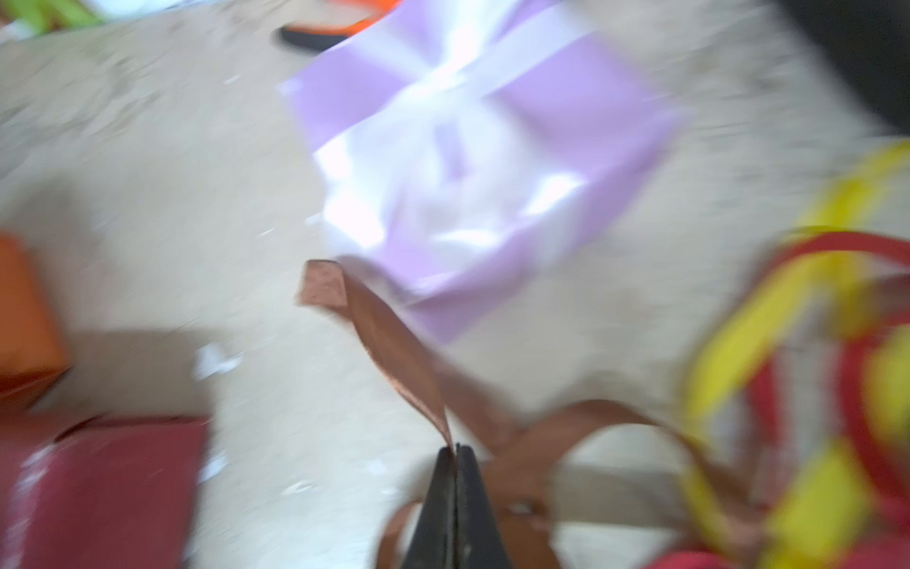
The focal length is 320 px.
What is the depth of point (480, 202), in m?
0.117
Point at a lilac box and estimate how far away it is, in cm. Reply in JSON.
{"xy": [488, 135], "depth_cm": 12.2}
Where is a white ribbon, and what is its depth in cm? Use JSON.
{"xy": [384, 162], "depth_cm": 12.0}
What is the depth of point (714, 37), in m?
0.217
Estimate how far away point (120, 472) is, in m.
0.148
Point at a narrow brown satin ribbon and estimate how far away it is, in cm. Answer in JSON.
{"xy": [526, 451], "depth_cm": 16.2}
